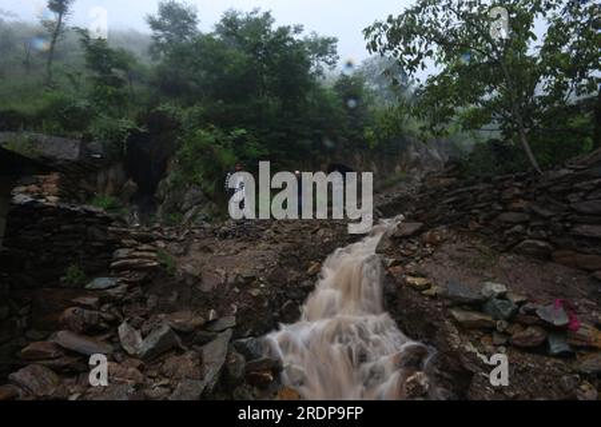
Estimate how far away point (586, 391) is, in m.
3.355
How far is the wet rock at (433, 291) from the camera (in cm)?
499.2
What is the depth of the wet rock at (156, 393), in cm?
361.1
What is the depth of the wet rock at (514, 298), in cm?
448.0
